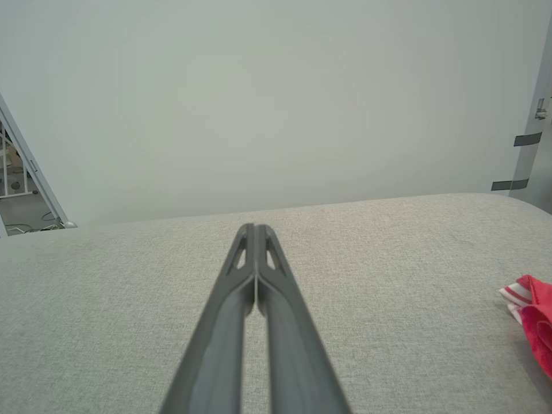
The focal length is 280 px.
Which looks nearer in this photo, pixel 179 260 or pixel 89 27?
pixel 179 260

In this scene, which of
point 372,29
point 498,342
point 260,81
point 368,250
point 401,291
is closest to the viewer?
point 498,342

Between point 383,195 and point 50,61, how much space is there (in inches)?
32.92

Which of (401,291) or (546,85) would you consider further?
(546,85)

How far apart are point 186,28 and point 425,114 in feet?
1.64

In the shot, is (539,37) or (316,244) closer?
(316,244)

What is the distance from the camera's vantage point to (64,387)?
0.22 meters

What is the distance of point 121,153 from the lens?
70.0 centimetres

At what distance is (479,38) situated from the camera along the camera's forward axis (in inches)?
19.69

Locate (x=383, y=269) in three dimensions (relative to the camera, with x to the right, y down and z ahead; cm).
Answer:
(11.5, 6.8, 31.8)

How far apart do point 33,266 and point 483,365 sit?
1.859ft

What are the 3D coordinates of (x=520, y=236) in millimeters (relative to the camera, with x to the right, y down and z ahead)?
(291, 35, 359)

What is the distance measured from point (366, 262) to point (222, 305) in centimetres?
28.7

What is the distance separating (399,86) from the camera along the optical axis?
55.3 cm

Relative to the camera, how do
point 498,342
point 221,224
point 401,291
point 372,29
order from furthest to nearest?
point 372,29, point 221,224, point 401,291, point 498,342

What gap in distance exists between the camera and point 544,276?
0.29m

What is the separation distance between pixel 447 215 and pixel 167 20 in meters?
0.61

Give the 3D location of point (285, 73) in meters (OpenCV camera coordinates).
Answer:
(0.018, -0.266, 0.562)

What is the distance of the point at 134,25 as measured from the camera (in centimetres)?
54.3

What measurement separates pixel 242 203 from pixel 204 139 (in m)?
0.18

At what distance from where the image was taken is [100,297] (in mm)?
319

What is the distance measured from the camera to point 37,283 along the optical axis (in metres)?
0.36

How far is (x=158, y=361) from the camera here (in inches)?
9.46
